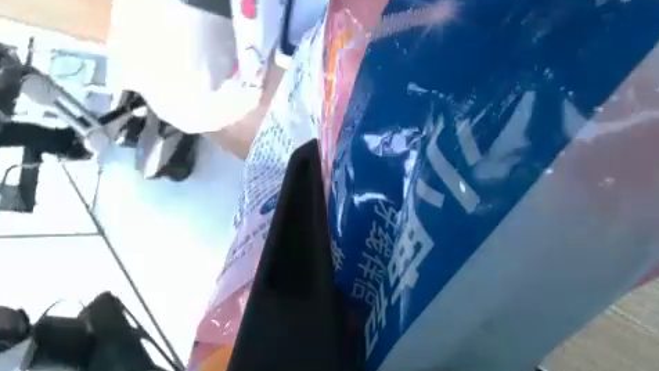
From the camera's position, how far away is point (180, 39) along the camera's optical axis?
669 millimetres

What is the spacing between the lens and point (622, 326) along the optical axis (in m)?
0.298

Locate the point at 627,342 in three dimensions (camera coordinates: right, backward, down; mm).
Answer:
(187, -295, 99)

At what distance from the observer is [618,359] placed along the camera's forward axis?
0.298 metres

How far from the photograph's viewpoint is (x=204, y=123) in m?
0.608

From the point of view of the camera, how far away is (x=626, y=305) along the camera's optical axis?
0.976ft

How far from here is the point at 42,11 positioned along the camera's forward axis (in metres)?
0.823

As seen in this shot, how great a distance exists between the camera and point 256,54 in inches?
20.55

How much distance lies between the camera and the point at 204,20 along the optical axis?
2.203ft

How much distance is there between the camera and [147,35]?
579 millimetres
